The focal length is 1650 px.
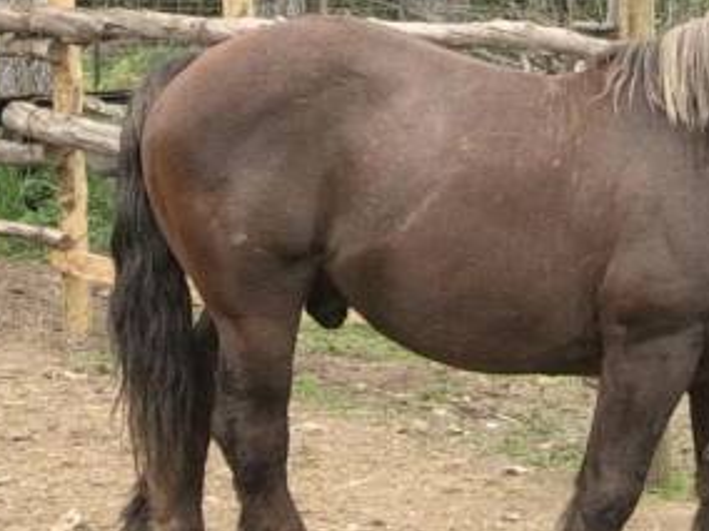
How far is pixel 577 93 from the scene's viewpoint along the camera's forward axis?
4092 mm

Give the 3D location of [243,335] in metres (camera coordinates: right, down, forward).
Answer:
(-0.27, 0.17, 4.21)

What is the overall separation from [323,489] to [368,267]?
6.12ft

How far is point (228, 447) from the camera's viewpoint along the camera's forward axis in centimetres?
436

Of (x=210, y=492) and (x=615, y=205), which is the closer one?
(x=615, y=205)

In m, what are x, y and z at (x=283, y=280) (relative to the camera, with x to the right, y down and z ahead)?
(-0.17, 0.04, 4.17)

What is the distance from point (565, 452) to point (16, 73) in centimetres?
503

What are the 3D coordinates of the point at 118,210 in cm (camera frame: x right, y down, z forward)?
(-63, -15, 460)

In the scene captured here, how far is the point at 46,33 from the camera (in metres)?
7.64

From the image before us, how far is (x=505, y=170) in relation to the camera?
3.96 m

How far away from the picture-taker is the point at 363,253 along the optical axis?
408 cm

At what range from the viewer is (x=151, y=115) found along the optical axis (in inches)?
171

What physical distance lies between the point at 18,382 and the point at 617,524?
153 inches

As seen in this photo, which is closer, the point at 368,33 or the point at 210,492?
the point at 368,33

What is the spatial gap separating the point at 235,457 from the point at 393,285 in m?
0.62

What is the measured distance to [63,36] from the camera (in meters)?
7.60

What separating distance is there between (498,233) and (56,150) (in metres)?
4.29

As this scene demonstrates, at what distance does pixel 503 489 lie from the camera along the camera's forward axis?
19.1 ft

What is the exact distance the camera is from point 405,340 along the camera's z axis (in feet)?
13.8

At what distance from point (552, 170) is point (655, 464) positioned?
225cm
